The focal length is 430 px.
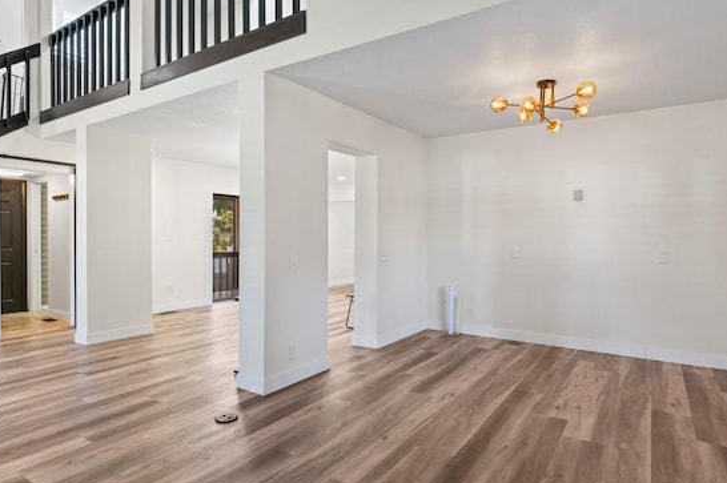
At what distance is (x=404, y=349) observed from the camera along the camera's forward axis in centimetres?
472

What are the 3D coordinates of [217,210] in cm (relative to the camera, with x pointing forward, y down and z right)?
(882, -62, -295)

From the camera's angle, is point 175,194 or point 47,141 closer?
point 47,141

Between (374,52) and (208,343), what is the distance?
3.73 meters

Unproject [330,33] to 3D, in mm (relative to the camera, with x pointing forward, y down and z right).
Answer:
(3025, -1467, -227)

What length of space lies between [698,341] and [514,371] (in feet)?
6.15

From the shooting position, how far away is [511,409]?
10.1ft

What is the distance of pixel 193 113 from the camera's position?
14.9ft

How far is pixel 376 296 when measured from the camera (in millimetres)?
4824

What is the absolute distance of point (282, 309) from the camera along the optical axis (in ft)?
11.8

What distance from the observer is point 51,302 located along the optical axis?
22.6ft

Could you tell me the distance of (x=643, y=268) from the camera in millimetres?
4257

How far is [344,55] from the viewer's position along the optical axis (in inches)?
121

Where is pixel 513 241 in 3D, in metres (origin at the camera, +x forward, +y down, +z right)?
(5.09, 0.00, 1.82)

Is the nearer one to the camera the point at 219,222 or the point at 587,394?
the point at 587,394

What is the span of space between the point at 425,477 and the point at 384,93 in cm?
307

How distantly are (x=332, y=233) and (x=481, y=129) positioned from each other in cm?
688

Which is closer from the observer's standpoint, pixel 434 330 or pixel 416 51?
pixel 416 51

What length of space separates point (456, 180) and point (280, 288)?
9.70 ft

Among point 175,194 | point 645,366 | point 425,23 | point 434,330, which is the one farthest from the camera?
point 175,194

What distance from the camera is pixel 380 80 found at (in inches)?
139

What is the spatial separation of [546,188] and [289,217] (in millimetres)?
3034

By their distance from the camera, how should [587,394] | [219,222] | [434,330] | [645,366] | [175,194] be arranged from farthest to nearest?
[219,222], [175,194], [434,330], [645,366], [587,394]
